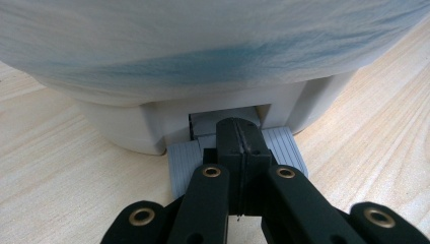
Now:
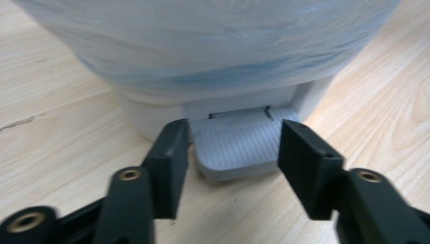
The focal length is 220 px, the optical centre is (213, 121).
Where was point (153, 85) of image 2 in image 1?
[86, 80]
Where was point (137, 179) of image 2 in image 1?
on the gripper
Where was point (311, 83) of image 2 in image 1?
[331, 77]
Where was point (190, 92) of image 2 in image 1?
[146, 90]
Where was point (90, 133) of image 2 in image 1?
[44, 134]
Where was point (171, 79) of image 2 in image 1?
[109, 71]
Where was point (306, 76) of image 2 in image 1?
[325, 68]
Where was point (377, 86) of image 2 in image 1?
[404, 79]
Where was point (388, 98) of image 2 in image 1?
[418, 93]
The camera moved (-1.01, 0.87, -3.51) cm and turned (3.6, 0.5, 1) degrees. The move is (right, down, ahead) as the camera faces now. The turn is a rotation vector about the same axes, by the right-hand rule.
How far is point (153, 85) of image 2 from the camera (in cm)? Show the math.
Same point in image 1: (86, 80)
Lens distortion: small
Corrected for the turn = (86, 80) rotated by (-3.6, -0.5, -1) degrees = (84, 96)
Parallax in x = 84 − 153 = -69 px
Pixels from centre = 84 − 213 = -129 px
Depth = (focal length × move right − pixels from centre × move ahead) ÷ parallax = (220 × (-1.01) − (-129) × (-3.51)) ÷ (-69) = (-222.2 − 452.79) ÷ (-69) = -674.99 ÷ (-69) = 9.8 cm
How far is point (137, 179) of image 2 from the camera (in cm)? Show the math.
Same point in image 1: it moves with the camera, so can't triangulate
Estimated depth ≈ 6.4 cm
